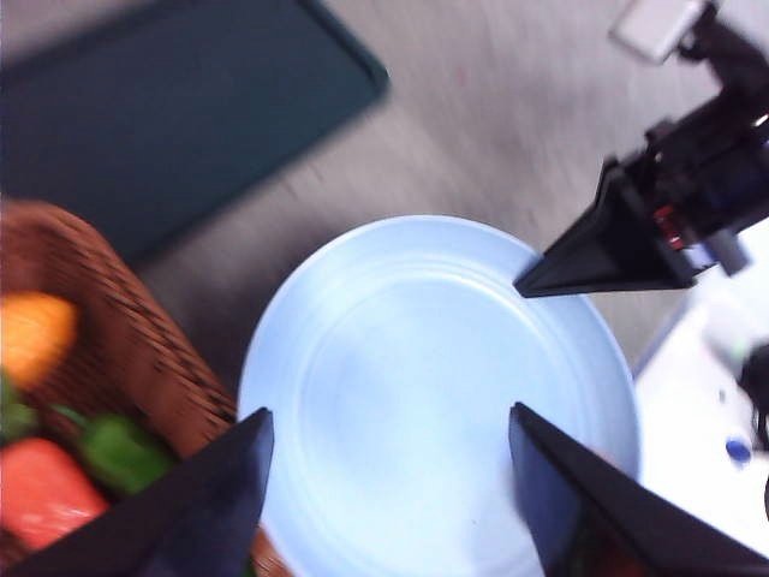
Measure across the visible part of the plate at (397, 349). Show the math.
True size: about 18.9 cm
Edge pixels: (240, 396), (632, 396)
Size in the image = 632 - 240 = 392 px
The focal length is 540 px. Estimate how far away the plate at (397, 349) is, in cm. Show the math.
Depth = focal length * true size / size in the image = 540 * 18.9 / 392 = 26.0 cm
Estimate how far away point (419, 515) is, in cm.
26.0
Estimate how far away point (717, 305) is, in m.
0.439
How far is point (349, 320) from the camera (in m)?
0.279
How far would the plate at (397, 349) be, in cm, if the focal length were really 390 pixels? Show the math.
Depth = focal length * true size / size in the image = 390 * 18.9 / 392 = 18.8 cm
